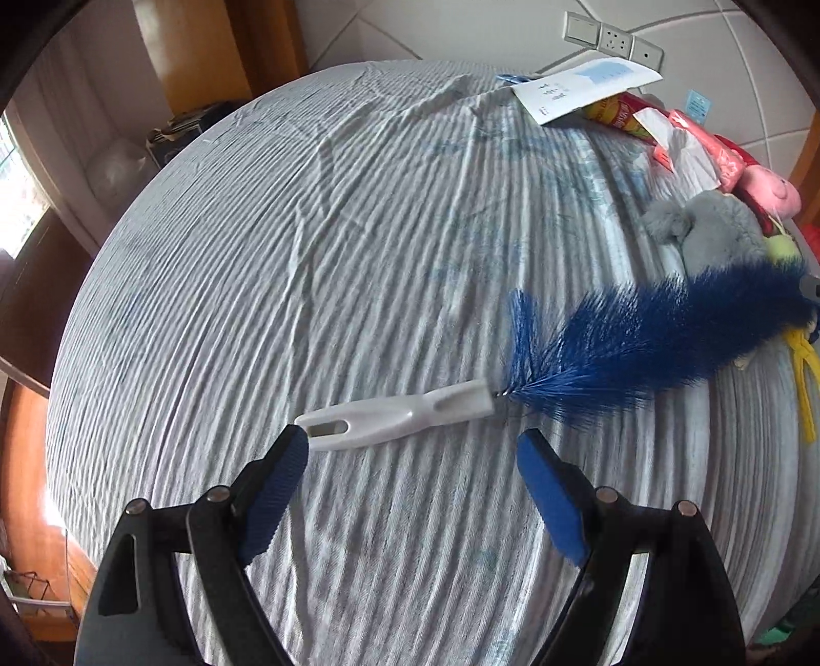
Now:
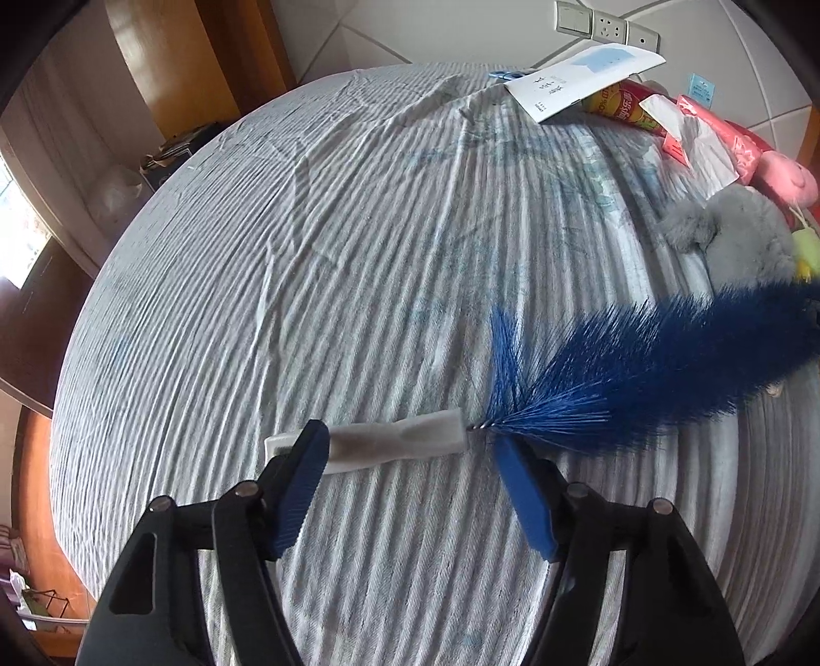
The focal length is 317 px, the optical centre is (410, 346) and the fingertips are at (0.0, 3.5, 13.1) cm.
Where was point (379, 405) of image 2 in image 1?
[404, 340]
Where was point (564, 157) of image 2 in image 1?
[561, 157]
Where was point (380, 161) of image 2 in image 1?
[399, 146]
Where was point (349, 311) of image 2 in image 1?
[377, 266]
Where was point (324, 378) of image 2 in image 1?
[355, 318]
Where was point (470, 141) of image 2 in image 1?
[479, 136]
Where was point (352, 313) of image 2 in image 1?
[379, 268]
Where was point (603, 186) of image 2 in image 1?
[594, 183]
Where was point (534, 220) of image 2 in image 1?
[533, 206]
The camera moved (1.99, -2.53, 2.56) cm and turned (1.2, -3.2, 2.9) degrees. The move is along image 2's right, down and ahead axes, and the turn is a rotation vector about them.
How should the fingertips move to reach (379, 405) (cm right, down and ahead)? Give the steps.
In image 1: (404, 340)
Lens distortion: small
Without the rotation = (404, 340) rotated by (-1.2, 3.2, -2.9) degrees = (422, 347)
Shift in y = 347 - 405 = -58 px
Pixels from centre = 347 - 346 = 1 px
Depth = (focal length · move down - pixels from centre · move ahead) / shift = (317 · (-2.53) - 1 · 2.56) / (-58) = (-802.01 - 2.56) / (-58) = -804.57 / (-58) = 13.9 cm
Right of the camera = (x - centre x) · depth / focal length = (379 - 410) · 13.9 / 317 = -1.4 cm
Down from the camera = (y - centre y) · depth / focal length = (405 - 346) · 13.9 / 317 = 2.6 cm
From the fingertips = (right, down, depth) - fingertips = (-1.4, 2.6, 13.9) - (0.0, 3.5, 13.1) = (-1.4, -0.9, 0.8) cm
If I closed now, would that point be between the fingertips? maybe
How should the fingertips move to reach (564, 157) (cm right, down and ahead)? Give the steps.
In image 1: (561, 157)
Lens distortion: too large to triangulate
Depth ≈ 21.3 cm
Right of the camera ≈ 13.3 cm
Down from the camera ≈ -16.3 cm
From the fingertips = (right, down, depth) - fingertips = (13.3, -16.3, 21.3) - (0.0, 3.5, 13.1) = (13.3, -19.8, 8.2) cm
If I closed now, would that point be between the fingertips? no
